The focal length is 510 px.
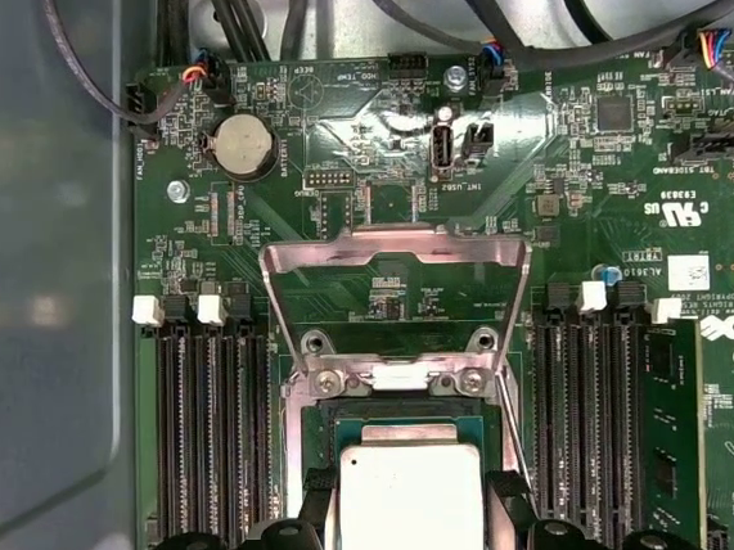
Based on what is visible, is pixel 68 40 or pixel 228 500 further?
pixel 228 500

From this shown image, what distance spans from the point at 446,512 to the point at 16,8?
0.570ft

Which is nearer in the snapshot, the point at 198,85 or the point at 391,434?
the point at 391,434

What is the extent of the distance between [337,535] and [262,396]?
0.051m

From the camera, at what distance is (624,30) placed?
0.179 m

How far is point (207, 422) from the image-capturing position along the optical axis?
169mm

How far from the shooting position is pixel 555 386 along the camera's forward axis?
160 millimetres

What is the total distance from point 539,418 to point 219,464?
106 mm

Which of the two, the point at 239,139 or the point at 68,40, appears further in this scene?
the point at 239,139

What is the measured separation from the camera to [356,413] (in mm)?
154

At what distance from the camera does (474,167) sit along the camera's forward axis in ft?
0.552

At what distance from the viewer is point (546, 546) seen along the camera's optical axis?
0.317 ft

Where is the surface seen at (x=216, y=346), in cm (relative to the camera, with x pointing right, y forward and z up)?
(-5.0, 16.8, -2.4)

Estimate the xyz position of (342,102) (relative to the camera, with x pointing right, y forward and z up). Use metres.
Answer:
(-0.008, 0.173, 0.058)

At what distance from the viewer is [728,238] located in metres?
0.160

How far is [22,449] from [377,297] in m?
0.105

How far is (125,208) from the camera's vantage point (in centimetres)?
17.4

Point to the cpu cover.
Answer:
(395, 244)
